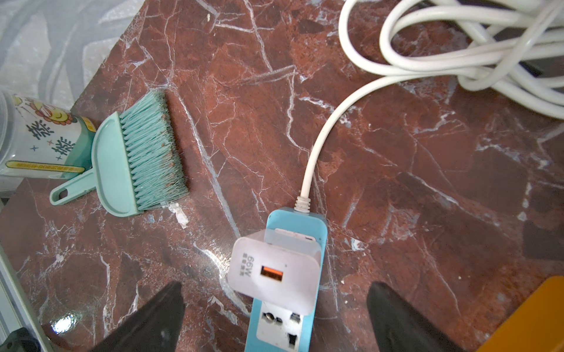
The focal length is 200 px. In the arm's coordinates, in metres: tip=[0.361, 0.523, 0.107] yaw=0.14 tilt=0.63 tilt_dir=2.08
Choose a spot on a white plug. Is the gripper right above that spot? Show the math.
White plug: pixel (275, 265)
Going straight down, the gripper lands at: (282, 280)
Offset right in the picture ≈ -0.005 m
Offset up in the picture ≈ 0.007 m
Picture right, in the arm's axes = (cos(yaw), sin(yaw)) = (cos(0.14), sin(0.14)) = (0.990, 0.140)
Picture up, in the arm's axes = (-sin(yaw), cos(yaw)) = (-0.140, 0.990)
Move = offset right · picture right + offset up · picture up = -0.005 · (0.990, 0.140) + 0.007 · (-0.140, 0.990) = (-0.006, 0.006) m
Target = tip + move = (0.361, 0.523) + (-0.006, 0.006) = (0.355, 0.529) m
Distance to move = √((-0.006)² + 0.006²) = 0.008 m
Lined up (within 0.02 m)? 0.008 < 0.02, so yes
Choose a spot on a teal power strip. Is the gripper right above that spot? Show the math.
Teal power strip: pixel (286, 219)
Going straight down, the gripper lands at: (282, 280)
Offset right in the picture ≈ -0.008 m (measured parallel to the ground, though from here the point appears right of the landing spot)
Offset up in the picture ≈ 0.027 m
Picture right, in the arm's axes = (cos(yaw), sin(yaw)) = (cos(0.14), sin(0.14)) = (0.990, 0.140)
Picture up, in the arm's axes = (-sin(yaw), cos(yaw)) = (-0.140, 0.990)
Move = offset right · picture right + offset up · picture up = -0.008 · (0.990, 0.140) + 0.027 · (-0.140, 0.990) = (-0.012, 0.026) m
Target = tip + move = (0.361, 0.523) + (-0.012, 0.026) = (0.349, 0.549) m
Distance to move = √((-0.012)² + 0.026²) = 0.029 m
Lined up (within 0.02 m)? 0.029 ≥ 0.02, so no
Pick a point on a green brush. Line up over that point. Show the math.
Green brush: pixel (136, 175)
Going straight down, the gripper lands at: (282, 280)
Offset right in the picture ≈ -0.188 m
Offset up in the picture ≈ 0.067 m
Picture right, in the arm's axes = (cos(yaw), sin(yaw)) = (cos(0.14), sin(0.14)) = (0.990, 0.140)
Picture up, in the arm's axes = (-sin(yaw), cos(yaw)) = (-0.140, 0.990)
Move = offset right · picture right + offset up · picture up = -0.188 · (0.990, 0.140) + 0.067 · (-0.140, 0.990) = (-0.196, 0.040) m
Target = tip + move = (0.361, 0.523) + (-0.196, 0.040) = (0.165, 0.563) m
Distance to move = √((-0.196)² + 0.040²) = 0.200 m
Lined up before moving (within 0.02 m)? 0.200 ≥ 0.02, so no
